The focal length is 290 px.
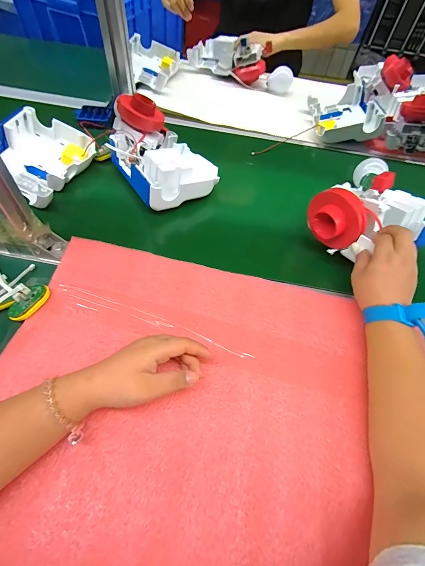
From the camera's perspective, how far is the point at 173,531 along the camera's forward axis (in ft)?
0.849

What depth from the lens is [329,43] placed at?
82.4 cm

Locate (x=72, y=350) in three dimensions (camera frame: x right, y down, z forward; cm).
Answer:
(-16.6, 8.0, 34.2)

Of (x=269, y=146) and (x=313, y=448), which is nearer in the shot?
(x=313, y=448)

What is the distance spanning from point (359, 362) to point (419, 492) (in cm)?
14.9

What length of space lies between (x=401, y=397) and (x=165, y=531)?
0.257 m

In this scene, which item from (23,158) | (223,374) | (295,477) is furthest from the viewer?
(23,158)

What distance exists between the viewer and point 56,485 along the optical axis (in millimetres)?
272

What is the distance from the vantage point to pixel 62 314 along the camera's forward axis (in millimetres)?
368

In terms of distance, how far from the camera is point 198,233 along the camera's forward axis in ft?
1.799

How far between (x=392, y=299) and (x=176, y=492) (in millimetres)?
317

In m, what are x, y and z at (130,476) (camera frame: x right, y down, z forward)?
(-0.080, 0.188, 0.279)

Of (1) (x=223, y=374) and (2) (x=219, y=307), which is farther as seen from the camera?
(2) (x=219, y=307)

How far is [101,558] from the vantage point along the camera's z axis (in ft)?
0.809

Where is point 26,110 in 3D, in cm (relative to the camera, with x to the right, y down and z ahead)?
(-33.2, -30.7, 51.4)

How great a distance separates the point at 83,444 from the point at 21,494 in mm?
62

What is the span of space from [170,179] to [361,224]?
0.303 metres

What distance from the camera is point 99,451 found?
29.0 cm

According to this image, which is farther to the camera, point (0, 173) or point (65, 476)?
point (0, 173)

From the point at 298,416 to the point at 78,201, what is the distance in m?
0.501

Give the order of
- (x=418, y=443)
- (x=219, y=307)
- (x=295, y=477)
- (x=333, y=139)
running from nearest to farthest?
(x=418, y=443) → (x=295, y=477) → (x=219, y=307) → (x=333, y=139)

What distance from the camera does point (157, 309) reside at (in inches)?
15.14

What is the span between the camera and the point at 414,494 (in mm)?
234
